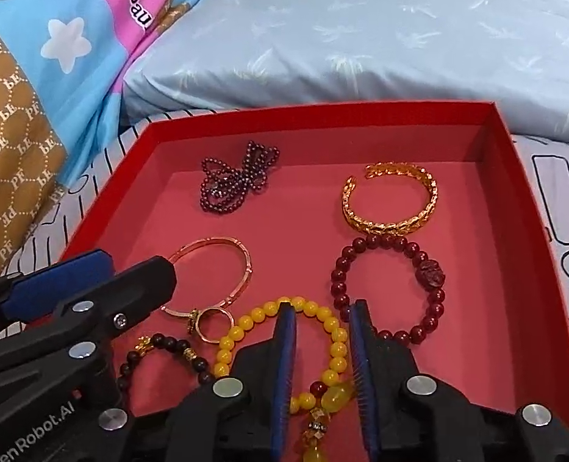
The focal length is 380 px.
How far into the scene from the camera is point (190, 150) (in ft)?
0.89

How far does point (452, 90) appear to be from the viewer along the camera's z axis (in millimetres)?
244

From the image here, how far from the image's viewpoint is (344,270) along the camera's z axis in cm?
19.6

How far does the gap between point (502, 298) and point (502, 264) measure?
0.02m

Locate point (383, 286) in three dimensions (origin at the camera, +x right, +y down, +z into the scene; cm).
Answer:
(5.0, 2.9, 18.7)

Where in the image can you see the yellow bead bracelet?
(338, 350)

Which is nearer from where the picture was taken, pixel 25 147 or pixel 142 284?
pixel 142 284

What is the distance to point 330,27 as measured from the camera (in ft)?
1.11

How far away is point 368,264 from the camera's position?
0.648 feet

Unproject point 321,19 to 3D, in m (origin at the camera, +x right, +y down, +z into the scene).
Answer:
(0.035, -0.226, 0.358)

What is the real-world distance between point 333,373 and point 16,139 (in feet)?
1.08

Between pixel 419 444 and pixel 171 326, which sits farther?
pixel 171 326

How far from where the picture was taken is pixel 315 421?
145 millimetres

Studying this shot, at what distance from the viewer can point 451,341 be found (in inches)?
6.21

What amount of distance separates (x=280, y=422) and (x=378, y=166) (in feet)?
0.62

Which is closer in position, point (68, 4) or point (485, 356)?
point (485, 356)

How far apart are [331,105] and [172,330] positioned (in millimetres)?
161

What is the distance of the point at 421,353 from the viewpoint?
0.521ft
